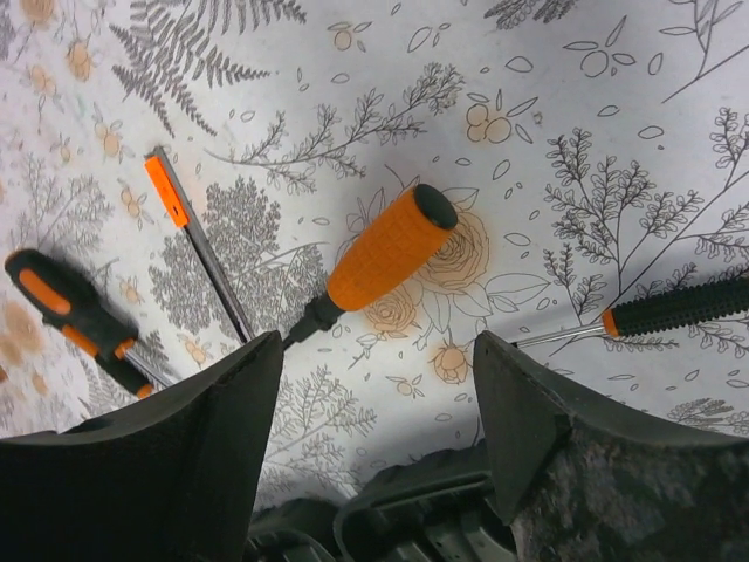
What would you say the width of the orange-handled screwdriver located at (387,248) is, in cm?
About 2.3 cm.

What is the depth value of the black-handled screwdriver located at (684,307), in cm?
About 15.4 cm.

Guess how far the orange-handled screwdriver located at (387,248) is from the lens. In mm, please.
About 175 mm.

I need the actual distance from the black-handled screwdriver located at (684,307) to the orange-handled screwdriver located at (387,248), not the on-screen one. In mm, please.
About 105 mm.

